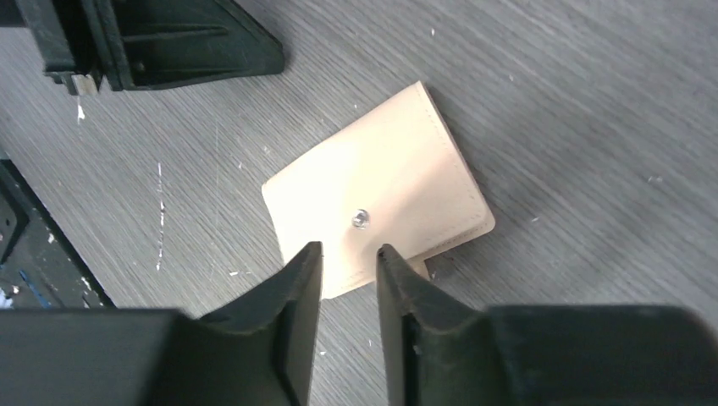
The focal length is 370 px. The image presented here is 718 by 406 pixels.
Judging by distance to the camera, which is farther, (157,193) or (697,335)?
(157,193)

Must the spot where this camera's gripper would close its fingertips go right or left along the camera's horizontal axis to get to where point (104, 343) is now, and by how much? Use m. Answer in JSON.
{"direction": "left", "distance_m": 0.019}

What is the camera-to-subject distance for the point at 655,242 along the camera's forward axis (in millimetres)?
150

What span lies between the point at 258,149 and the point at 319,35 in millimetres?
75

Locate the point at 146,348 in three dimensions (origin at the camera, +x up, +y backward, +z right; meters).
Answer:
(-0.012, -0.032, -0.018)

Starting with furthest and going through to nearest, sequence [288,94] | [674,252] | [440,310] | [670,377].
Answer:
[288,94] > [674,252] > [440,310] > [670,377]

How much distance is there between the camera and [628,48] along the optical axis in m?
0.148

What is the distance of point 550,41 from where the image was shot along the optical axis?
158 mm

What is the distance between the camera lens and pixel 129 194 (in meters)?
0.278

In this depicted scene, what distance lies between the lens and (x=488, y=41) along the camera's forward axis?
0.168 meters

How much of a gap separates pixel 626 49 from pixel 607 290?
0.101 meters

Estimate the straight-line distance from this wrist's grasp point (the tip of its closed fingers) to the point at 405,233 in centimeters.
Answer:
2.8

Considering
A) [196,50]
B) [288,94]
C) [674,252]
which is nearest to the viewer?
[674,252]

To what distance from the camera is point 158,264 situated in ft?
0.892

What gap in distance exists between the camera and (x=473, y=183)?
0.149 metres

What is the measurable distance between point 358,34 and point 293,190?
90 millimetres

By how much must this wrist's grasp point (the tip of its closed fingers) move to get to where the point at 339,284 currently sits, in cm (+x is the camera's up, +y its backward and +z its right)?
(-1.9, -2.7, -0.4)

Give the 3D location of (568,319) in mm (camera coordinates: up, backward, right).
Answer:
(-10, -33, 20)

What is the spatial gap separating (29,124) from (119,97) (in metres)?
0.124

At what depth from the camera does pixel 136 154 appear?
0.270 metres

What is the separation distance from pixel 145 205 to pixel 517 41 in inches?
10.40

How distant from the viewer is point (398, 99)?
167 millimetres

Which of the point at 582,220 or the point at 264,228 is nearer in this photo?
the point at 582,220

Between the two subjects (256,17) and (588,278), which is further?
(256,17)

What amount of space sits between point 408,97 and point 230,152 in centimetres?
12.6

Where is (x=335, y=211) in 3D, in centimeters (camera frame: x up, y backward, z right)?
(-0.2, -17.5, -0.9)

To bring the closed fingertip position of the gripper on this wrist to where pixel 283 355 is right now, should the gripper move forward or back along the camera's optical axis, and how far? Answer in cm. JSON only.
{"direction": "back", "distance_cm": 8.3}
